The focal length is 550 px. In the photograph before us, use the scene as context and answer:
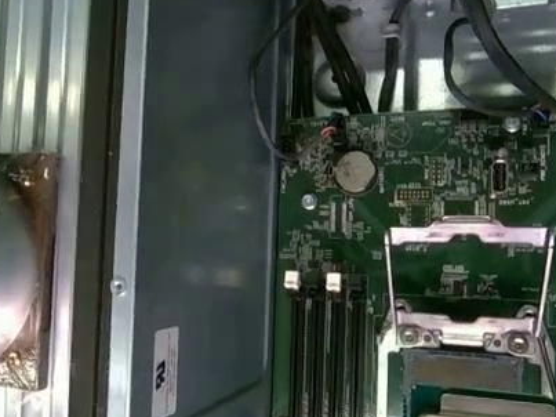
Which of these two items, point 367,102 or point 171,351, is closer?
point 171,351

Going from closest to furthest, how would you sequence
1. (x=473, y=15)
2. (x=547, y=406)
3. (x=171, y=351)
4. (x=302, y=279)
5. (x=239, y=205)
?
(x=547, y=406), (x=171, y=351), (x=473, y=15), (x=239, y=205), (x=302, y=279)

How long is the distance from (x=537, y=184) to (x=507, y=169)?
0.58 inches

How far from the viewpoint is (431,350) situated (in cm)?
25.5

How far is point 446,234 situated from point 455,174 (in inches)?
1.58

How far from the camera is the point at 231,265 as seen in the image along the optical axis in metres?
0.228

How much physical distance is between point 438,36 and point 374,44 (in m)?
0.031

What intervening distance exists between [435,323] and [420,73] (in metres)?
0.124

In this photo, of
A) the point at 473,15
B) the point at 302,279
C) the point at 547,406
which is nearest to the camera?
the point at 547,406

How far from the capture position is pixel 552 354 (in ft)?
0.806

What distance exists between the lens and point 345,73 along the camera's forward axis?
290 mm

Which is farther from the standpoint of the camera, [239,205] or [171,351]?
[239,205]

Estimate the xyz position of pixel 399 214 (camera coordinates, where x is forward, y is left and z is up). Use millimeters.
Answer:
(269, -58, -3)

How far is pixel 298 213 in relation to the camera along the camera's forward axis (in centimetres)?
28.1

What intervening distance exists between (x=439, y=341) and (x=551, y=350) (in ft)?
0.156

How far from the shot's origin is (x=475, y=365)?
0.818ft

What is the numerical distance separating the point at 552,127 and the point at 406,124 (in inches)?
2.52

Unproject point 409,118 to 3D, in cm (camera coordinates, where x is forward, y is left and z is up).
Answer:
(27.3, -6.3, 4.4)

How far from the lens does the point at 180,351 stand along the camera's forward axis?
0.585ft

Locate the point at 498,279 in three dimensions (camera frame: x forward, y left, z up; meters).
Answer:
(0.255, -0.101, -0.033)

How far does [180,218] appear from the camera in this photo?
0.178m

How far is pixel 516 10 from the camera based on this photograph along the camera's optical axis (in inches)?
7.58
